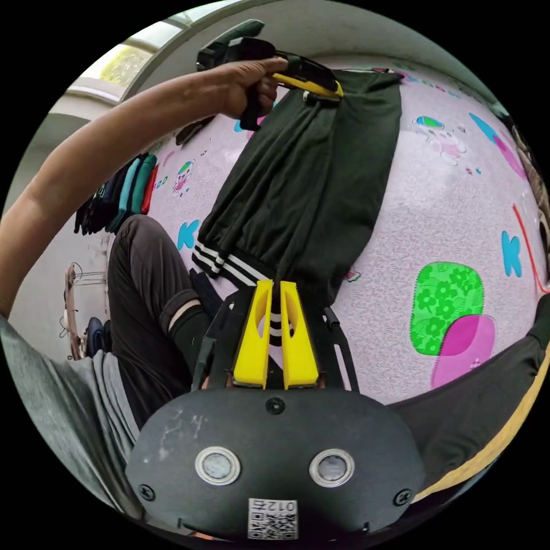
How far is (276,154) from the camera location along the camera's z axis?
27.6 centimetres

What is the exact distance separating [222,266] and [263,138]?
0.321 meters

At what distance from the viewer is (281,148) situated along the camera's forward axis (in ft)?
0.894

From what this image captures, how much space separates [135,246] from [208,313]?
0.774 feet

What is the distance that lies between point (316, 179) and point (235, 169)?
0.206 metres

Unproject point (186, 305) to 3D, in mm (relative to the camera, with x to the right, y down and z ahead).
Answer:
(-184, 50, 297)

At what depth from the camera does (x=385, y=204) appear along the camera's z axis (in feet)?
0.663

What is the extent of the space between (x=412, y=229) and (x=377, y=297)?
0.119m

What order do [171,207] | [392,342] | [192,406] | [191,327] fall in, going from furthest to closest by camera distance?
[171,207] → [191,327] → [392,342] → [192,406]

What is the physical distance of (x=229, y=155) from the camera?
0.362 meters

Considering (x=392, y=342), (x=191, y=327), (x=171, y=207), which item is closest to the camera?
(x=392, y=342)

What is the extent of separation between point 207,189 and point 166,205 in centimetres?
26.4

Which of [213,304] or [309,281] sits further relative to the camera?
[213,304]

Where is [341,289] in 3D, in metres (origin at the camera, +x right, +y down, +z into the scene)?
(0.097, 0.013, 0.228)

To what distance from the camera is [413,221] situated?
0.599ft

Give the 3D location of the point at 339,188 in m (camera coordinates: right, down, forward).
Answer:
(0.099, -0.145, 0.219)

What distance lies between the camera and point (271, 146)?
0.289m

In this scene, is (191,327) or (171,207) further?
(171,207)

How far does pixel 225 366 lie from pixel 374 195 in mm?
279

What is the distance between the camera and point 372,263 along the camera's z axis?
21.0 cm

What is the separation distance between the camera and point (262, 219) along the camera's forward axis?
276 millimetres

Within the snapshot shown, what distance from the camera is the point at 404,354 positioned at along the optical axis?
18.0 centimetres

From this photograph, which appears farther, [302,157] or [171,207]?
[171,207]
